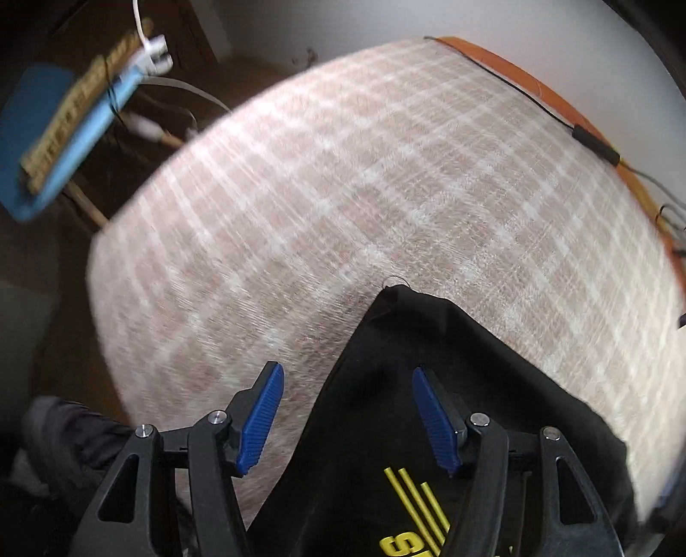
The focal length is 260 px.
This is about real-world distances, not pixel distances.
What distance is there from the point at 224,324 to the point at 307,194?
0.117m

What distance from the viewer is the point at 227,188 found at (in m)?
0.204

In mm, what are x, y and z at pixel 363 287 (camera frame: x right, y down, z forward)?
(13, -5, 172)

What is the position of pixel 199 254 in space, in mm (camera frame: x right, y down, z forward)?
(-120, -34, 191)

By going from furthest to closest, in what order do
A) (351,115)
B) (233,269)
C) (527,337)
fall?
(351,115) → (233,269) → (527,337)

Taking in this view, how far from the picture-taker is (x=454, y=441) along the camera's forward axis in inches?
2.63

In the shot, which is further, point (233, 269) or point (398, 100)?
point (398, 100)

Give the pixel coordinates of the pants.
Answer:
[428, 364]

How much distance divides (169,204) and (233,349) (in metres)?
0.170

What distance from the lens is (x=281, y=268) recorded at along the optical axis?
0.181m

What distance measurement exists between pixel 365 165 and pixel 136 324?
0.815 ft

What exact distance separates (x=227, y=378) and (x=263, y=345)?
3.8cm

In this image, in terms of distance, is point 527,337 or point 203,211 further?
point 203,211

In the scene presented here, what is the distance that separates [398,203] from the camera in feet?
0.603

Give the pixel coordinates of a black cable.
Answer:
[596, 145]

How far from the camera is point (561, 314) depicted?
6.01 inches

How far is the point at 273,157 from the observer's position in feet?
0.678

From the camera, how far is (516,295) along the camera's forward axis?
16.0 cm

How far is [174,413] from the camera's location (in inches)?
6.45

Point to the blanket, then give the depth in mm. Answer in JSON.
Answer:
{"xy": [343, 193], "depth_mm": 190}
